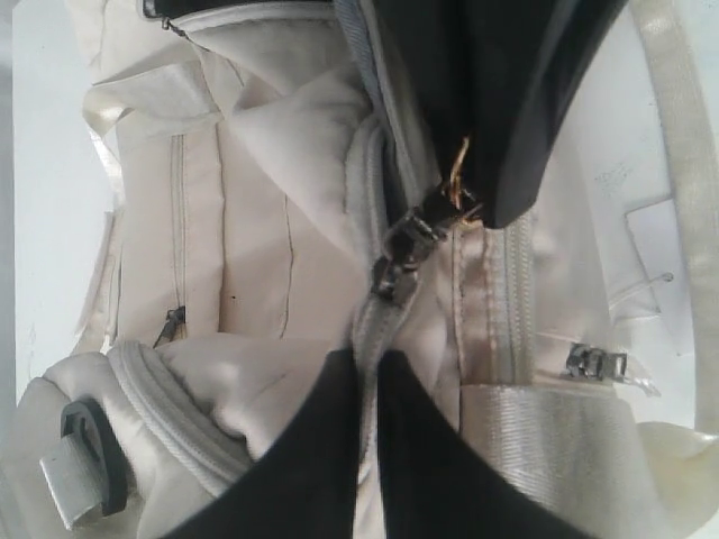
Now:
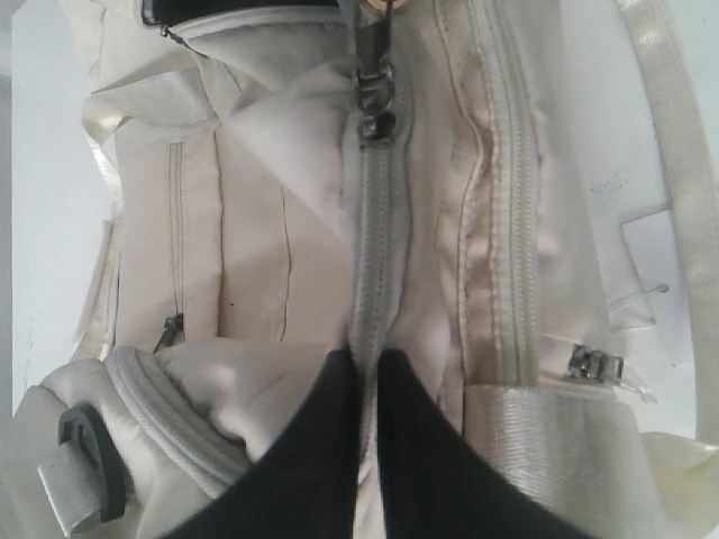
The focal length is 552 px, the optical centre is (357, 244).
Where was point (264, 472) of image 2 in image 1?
on the gripper
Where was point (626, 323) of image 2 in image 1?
[630, 313]
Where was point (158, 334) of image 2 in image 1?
[160, 326]
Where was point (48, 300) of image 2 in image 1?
[51, 293]
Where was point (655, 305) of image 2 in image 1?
[660, 295]
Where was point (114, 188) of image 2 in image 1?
[115, 179]
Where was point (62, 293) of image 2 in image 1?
[64, 286]
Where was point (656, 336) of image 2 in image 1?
[664, 328]
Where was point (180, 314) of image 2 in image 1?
[182, 307]
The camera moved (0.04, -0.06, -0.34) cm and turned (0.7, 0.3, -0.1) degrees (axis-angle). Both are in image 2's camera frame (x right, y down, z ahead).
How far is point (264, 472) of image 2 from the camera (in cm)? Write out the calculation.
In image 1: it moves with the camera, so can't triangulate
Depth by eye: about 7.3 cm
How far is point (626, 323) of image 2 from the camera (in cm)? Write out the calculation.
In image 1: (630, 313)
Lens distortion: small
Without the rotation = (630, 313) rotated by (-0.7, -0.3, 0.1) degrees = (627, 320)
Shift in y = 320 - 323 = -3 px, too small to triangulate
Depth by eye: about 25.6 cm
